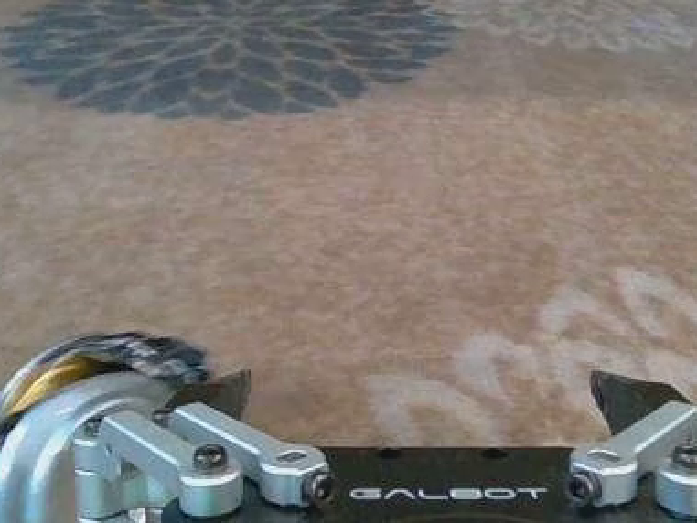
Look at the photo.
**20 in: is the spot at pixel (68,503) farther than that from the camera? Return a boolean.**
False

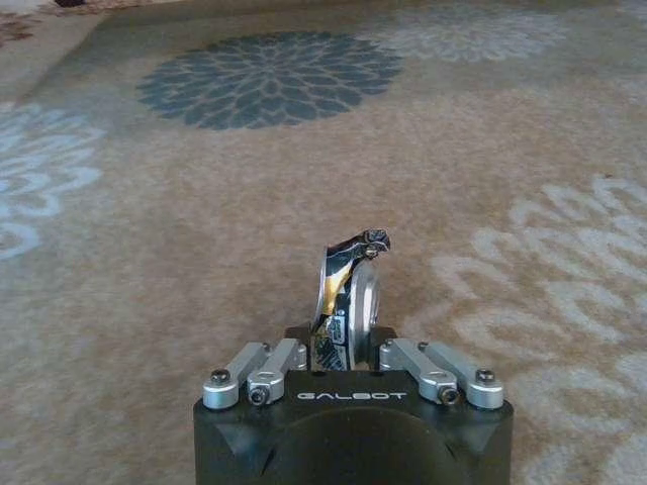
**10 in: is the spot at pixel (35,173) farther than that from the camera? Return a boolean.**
True

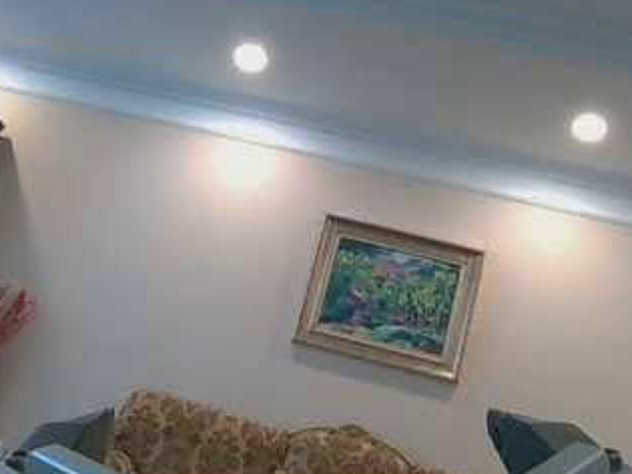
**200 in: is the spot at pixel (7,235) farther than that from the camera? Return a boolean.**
False

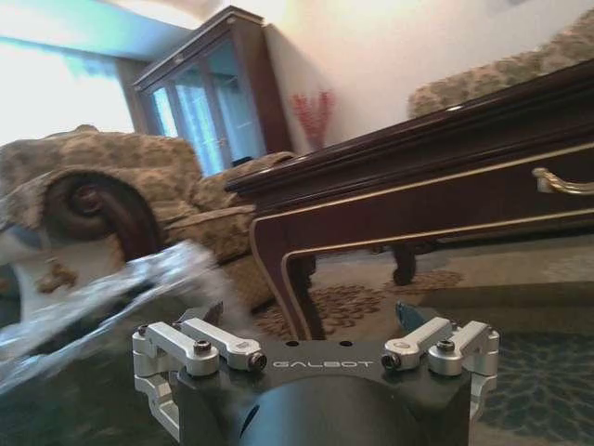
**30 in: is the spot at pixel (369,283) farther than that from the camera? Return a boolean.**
True

